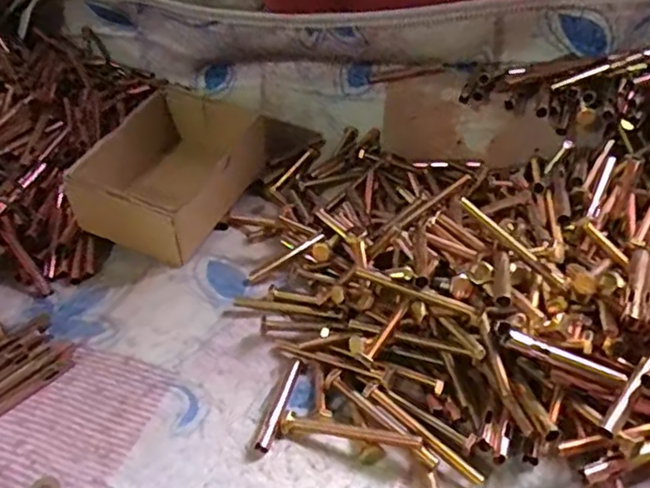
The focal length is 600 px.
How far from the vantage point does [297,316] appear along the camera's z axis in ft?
1.76

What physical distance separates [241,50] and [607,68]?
16.72 inches

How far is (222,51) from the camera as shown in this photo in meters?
0.77

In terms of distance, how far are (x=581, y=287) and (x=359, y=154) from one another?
1.132 feet

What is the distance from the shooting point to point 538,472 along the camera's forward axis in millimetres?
415

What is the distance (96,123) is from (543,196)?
52.0 centimetres

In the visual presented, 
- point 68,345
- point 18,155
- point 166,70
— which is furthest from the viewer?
point 166,70

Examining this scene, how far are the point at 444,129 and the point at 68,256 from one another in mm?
429

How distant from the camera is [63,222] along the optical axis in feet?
2.06

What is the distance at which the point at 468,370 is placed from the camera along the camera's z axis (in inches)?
18.51

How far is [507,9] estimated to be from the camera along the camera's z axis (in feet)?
2.03

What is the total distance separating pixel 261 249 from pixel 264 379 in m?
0.18

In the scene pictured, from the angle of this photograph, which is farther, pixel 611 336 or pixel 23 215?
pixel 23 215

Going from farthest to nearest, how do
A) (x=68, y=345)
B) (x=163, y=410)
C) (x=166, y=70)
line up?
(x=166, y=70) → (x=68, y=345) → (x=163, y=410)

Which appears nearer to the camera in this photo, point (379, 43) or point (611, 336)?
point (611, 336)

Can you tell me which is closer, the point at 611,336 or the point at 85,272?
the point at 611,336

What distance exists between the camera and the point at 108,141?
62.2 centimetres

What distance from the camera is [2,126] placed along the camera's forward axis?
719mm

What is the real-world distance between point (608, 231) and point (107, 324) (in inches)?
17.98

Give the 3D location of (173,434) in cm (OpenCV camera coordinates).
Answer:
(-11.5, 14.4, 45.3)

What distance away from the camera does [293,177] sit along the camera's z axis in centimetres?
72.5

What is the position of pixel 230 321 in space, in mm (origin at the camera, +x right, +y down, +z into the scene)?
(-85, 71, 541)

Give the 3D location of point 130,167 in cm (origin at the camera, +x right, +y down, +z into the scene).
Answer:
(-22.2, -8.7, 68.1)
